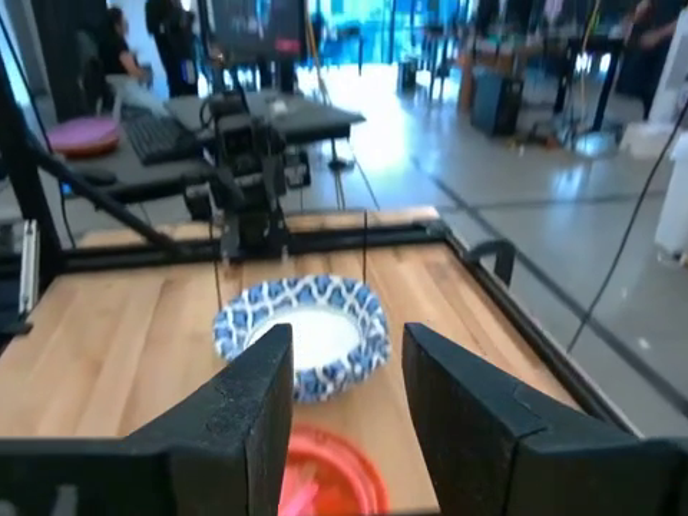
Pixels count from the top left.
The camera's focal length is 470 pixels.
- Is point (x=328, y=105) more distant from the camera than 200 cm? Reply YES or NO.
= NO
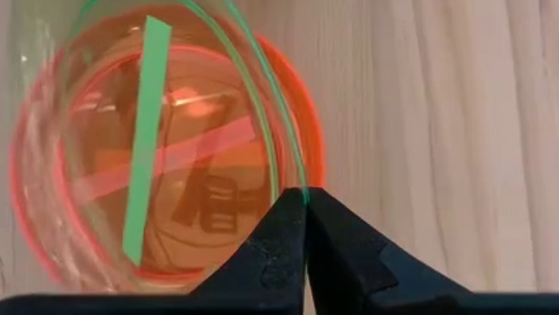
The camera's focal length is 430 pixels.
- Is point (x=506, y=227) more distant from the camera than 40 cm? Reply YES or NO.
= NO
